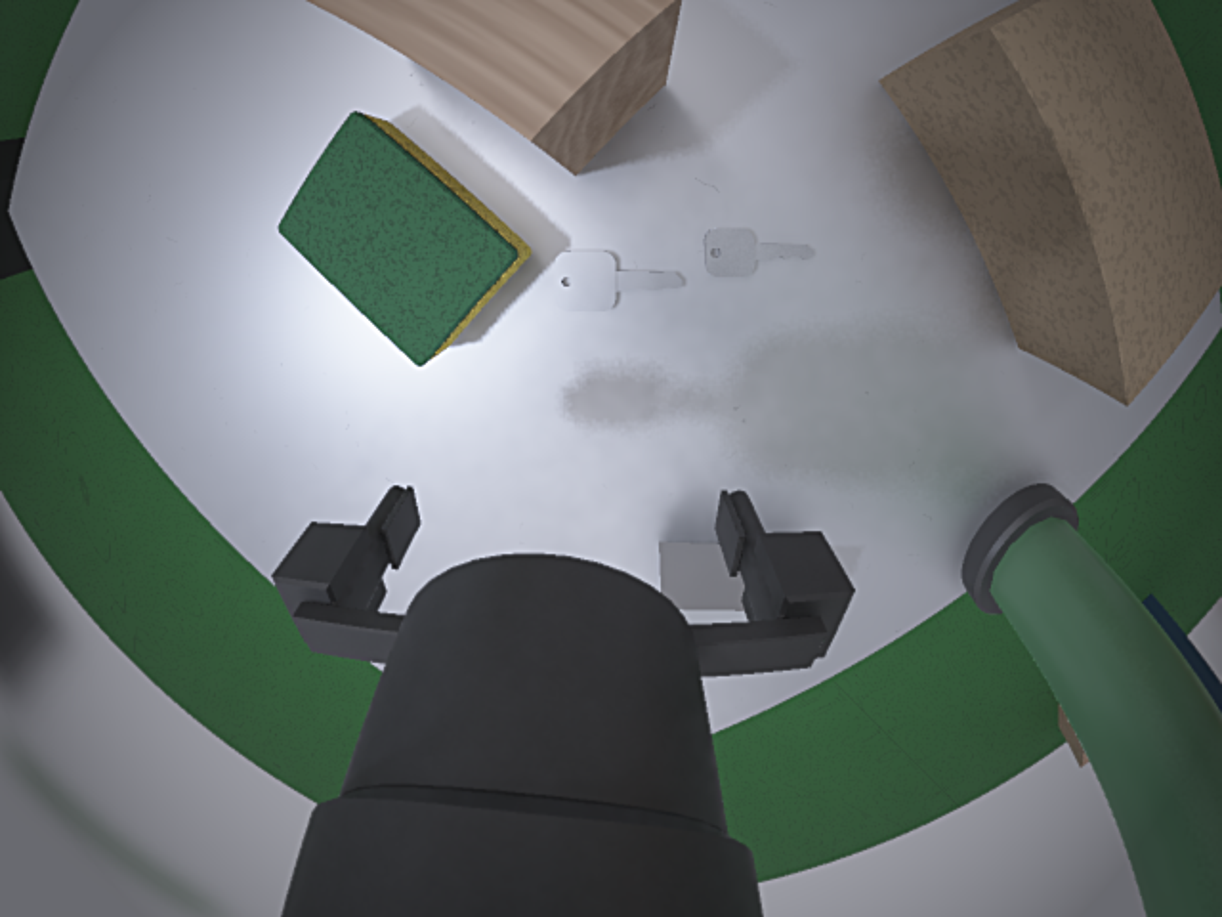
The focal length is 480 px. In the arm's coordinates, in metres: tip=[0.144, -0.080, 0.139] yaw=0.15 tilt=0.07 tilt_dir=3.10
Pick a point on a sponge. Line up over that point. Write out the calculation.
Sponge: at (400, 237)
Going straight down, the gripper lands at: (588, 413)
Gap right in the picture ≈ -0.066 m
Gap up in the picture ≈ 0.077 m
Picture right, in the arm's axes = (cos(yaw), sin(yaw)) = (cos(0.15), sin(0.15)) = (0.989, 0.149)
Picture up, in the arm's axes = (-sin(yaw), cos(yaw)) = (-0.149, 0.989)
Move = gap right × picture right + gap up × picture up = -0.066 × (0.989, 0.149) + 0.077 × (-0.149, 0.989) = (-0.077, 0.066) m
New position = tip + move = (0.144, -0.080) + (-0.077, 0.066) = (0.067, -0.014) m
Length of the move = √((-0.077)² + 0.066²) = 0.101 m
Lined up to begin with (within 0.02 m)? 0.101 ≥ 0.02, so no
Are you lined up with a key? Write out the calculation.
Key: at (600, 281)
Going straight down, the gripper lands at: (588, 413)
Gap right in the picture ≈ 0.003 m
Gap up in the picture ≈ 0.056 m
Picture right, in the arm's axes = (cos(yaw), sin(yaw)) = (cos(0.15), sin(0.15)) = (0.989, 0.149)
Picture up, in the arm's axes = (-sin(yaw), cos(yaw)) = (-0.149, 0.989)
Move = gap right × picture right + gap up × picture up = 0.003 × (0.989, 0.149) + 0.056 × (-0.149, 0.989) = (-0.005, 0.056) m
New position = tip + move = (0.144, -0.080) + (-0.005, 0.056) = (0.139, -0.024) m
Length of the move = √((-0.005)² + 0.056²) = 0.056 m
Lined up (within 0.02 m)? 0.056 ≥ 0.02, so no
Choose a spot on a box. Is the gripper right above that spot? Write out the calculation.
Box: at (1043, 197)
Going straight down, the gripper lands at: (588, 413)
Gap right in the picture ≈ 0.152 m
Gap up in the picture ≈ 0.113 m
Picture right, in the arm's axes = (cos(yaw), sin(yaw)) = (cos(0.15), sin(0.15)) = (0.989, 0.149)
Picture up, in the arm's axes = (-sin(yaw), cos(yaw)) = (-0.149, 0.989)
Move = gap right × picture right + gap up × picture up = 0.152 × (0.989, 0.149) + 0.113 × (-0.149, 0.989) = (0.133, 0.134) m
New position = tip + move = (0.144, -0.080) + (0.133, 0.134) = (0.277, 0.054) m
Length of the move = √(0.133² + 0.134²) = 0.189 m
Lined up (within 0.02 m)? 0.189 ≥ 0.02, so no
